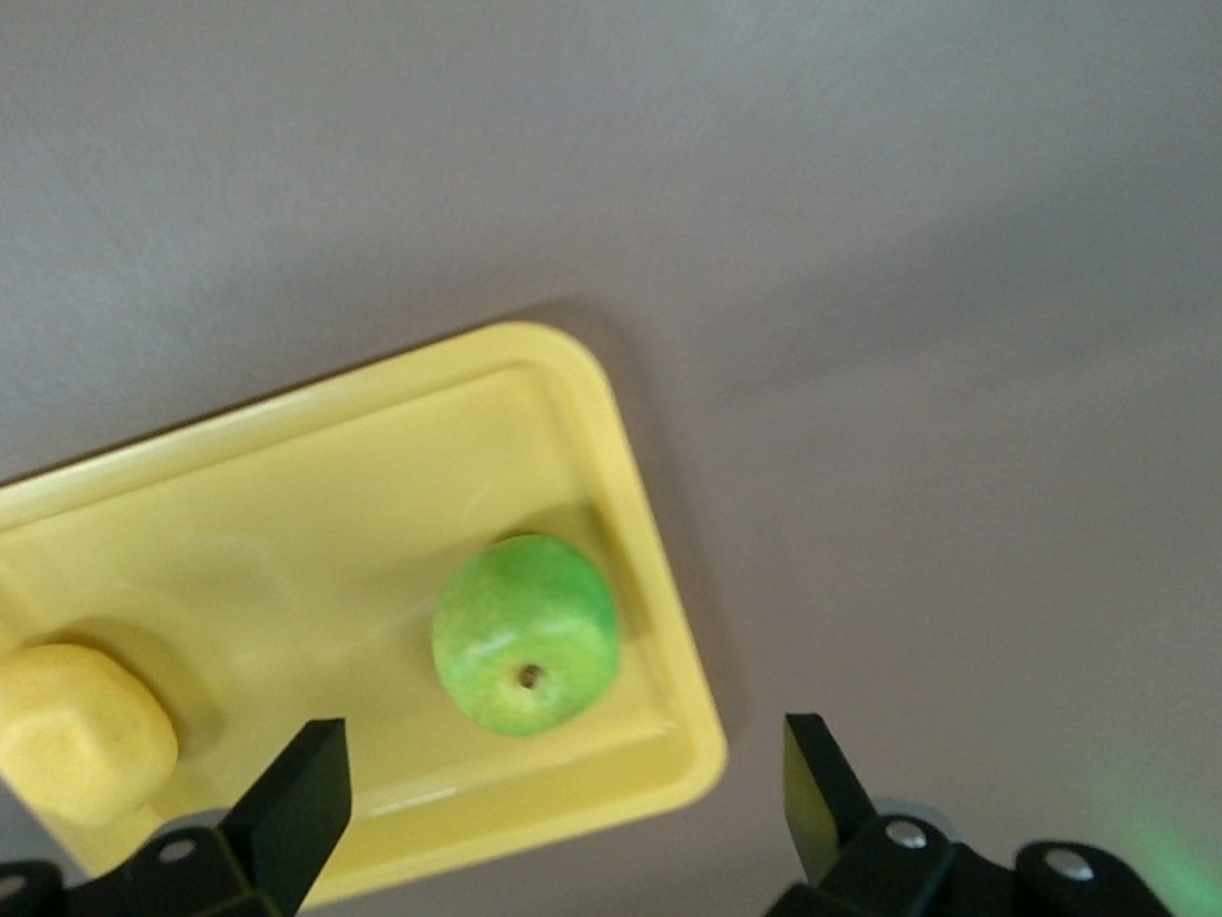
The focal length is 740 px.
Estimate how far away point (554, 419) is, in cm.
31.9
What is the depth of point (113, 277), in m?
0.292
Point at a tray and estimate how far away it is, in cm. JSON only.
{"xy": [256, 554], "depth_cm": 33.8}
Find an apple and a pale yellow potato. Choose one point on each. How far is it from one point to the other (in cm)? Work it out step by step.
Apple: pixel (524, 621), depth ~ 28.6 cm
Pale yellow potato: pixel (86, 736), depth ~ 31.4 cm
Offset in the image plane ~ 20.0 cm
Depth offset = 31.4 - 28.6 = 2.8 cm
Distance = sqrt(offset in the image plane**2 + depth offset**2) = sqrt(20.0**2 + 2.8**2) = 20.2 cm
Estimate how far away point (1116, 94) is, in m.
0.285
